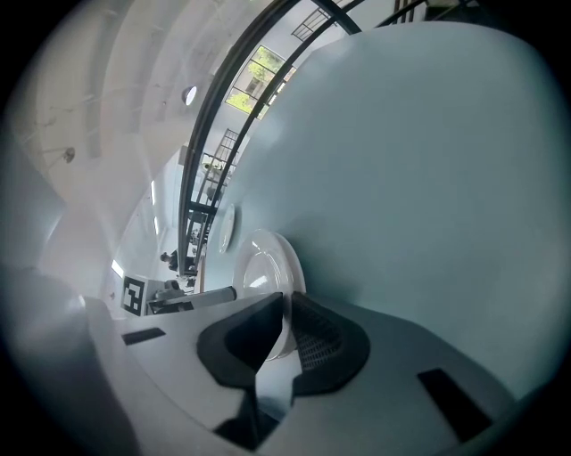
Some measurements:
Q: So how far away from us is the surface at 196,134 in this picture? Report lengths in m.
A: 0.506 metres
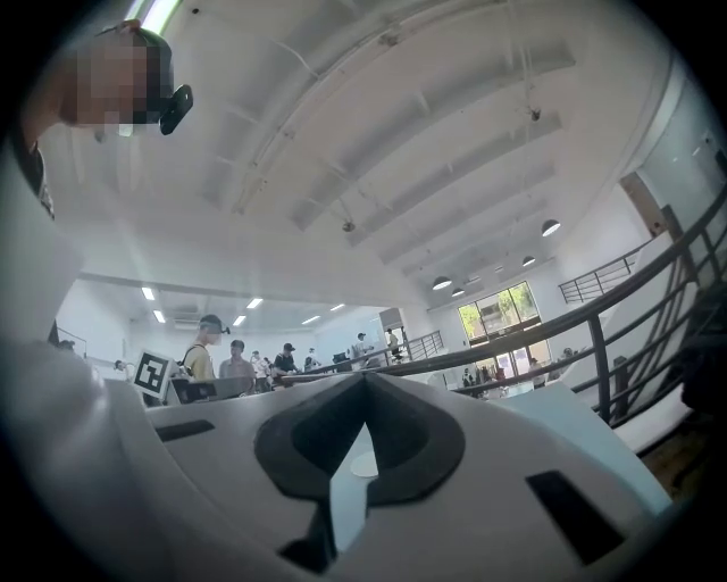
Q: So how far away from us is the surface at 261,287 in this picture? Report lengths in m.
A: 2.317 metres
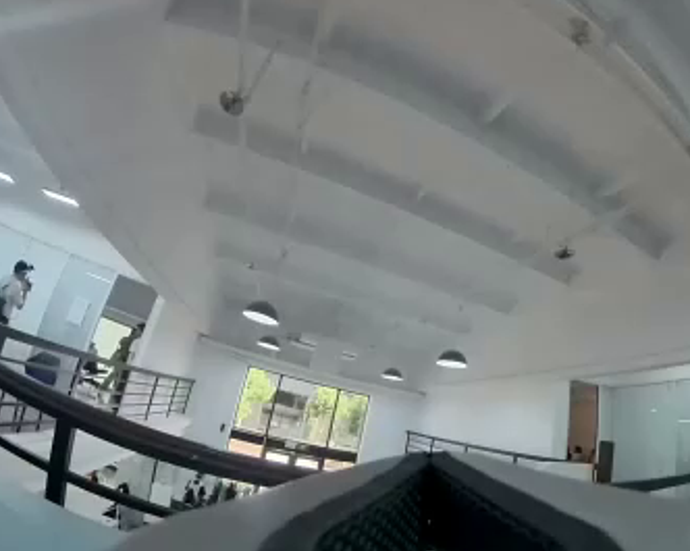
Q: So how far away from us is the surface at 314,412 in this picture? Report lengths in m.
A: 7.777 metres
